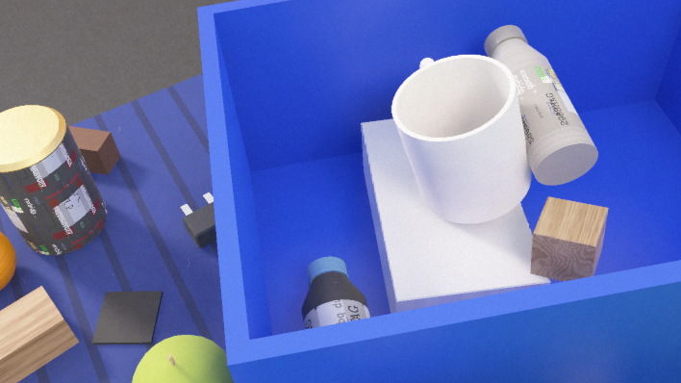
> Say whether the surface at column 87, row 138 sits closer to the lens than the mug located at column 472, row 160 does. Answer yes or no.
no
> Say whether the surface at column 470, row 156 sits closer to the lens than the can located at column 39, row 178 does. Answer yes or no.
yes
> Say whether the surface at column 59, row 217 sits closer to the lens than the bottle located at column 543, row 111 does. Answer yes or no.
no
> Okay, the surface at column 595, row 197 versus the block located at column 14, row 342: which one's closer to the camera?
The block located at column 14, row 342 is the nearer one.
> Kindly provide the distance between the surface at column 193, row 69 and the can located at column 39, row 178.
Around 160.3 cm, point to point.
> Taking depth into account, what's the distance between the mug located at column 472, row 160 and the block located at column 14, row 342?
Approximately 34.6 cm.
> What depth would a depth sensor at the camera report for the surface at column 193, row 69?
The depth is 207.6 cm.
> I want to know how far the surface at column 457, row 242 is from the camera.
About 49.6 cm.
